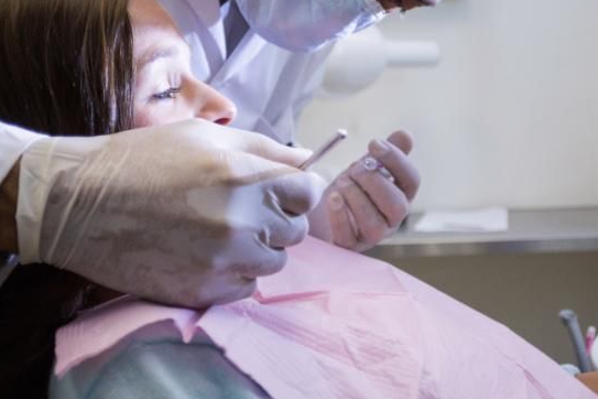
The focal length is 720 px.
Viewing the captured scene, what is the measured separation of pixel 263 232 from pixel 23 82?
0.31 metres

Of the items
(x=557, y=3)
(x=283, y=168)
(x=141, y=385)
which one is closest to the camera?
(x=141, y=385)

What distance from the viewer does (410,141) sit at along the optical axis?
1.19 m

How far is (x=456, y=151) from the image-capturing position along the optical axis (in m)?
2.37

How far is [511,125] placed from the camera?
92.5 inches

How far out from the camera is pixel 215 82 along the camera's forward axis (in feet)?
4.22

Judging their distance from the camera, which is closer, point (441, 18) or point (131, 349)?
point (131, 349)

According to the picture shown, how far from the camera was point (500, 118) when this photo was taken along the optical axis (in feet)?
7.70

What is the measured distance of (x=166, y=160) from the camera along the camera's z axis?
2.26 ft

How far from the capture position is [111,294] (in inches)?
32.9

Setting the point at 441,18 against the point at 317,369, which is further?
the point at 441,18

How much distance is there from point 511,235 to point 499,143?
0.51 m

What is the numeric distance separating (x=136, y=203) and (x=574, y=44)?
6.58ft

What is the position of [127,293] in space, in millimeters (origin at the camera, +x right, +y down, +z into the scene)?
(-164, 90, 720)

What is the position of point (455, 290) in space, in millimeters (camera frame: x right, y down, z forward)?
(527, 302, 2396)

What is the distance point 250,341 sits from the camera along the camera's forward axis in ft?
2.18

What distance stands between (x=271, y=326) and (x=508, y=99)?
5.96 ft

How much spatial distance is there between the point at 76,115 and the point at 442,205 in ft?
5.82

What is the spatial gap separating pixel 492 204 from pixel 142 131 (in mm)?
1883

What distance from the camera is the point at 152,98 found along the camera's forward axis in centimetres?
84

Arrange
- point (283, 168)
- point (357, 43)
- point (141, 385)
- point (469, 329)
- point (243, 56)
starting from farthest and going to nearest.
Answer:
1. point (357, 43)
2. point (243, 56)
3. point (469, 329)
4. point (283, 168)
5. point (141, 385)

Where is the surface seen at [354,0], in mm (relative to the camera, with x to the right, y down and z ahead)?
(84, -300, 1073)

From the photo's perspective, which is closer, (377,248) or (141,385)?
(141,385)
